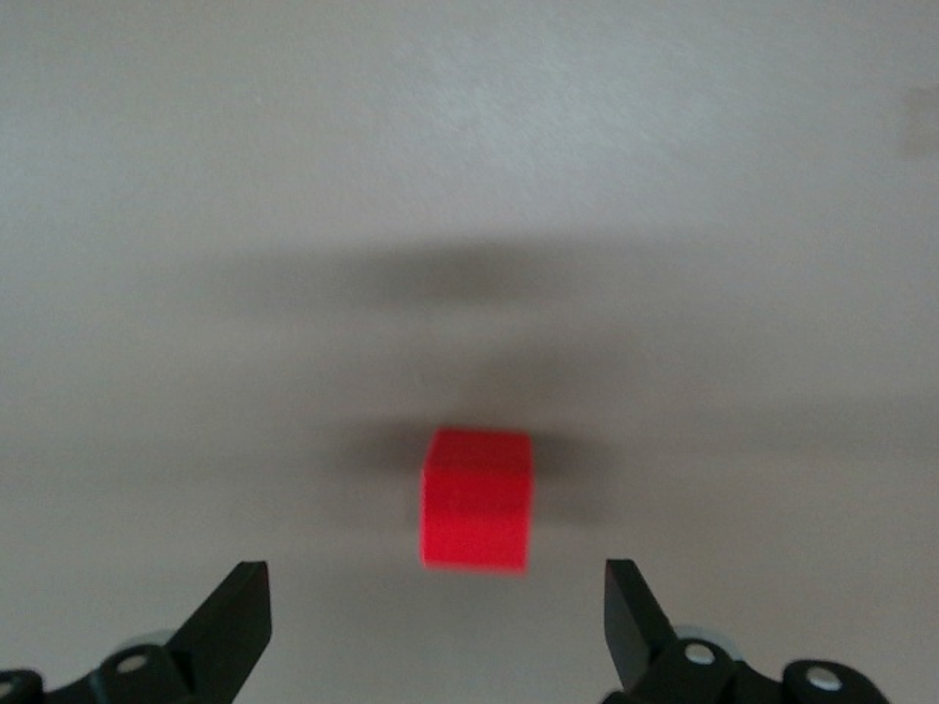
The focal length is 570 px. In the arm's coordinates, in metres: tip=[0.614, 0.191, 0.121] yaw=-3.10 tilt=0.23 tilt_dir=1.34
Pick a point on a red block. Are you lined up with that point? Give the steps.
Red block: pixel (477, 484)
Spot straight below the gripper: (469, 397)
Error right in the image ≈ 0.007 m
Error up in the image ≈ -0.020 m
Image right, in the arm's axes = (cos(yaw), sin(yaw)) = (cos(-3.10), sin(-3.10)) = (-0.999, -0.042)
Image up, in the arm's axes = (-sin(yaw), cos(yaw)) = (0.042, -0.999)
Move = error right * image right + error up * image up = 0.007 * (-0.999, -0.042) + (-0.020) * (0.042, -0.999) = (-0.008, 0.020) m
Target = tip + move = (0.614, 0.191) + (-0.008, 0.020) = (0.606, 0.211) m
Length of the move = sqrt((-0.008)^2 + 0.020^2) = 0.022 m
Lined up (within 0.02 m)? 0.022 >= 0.02, so no
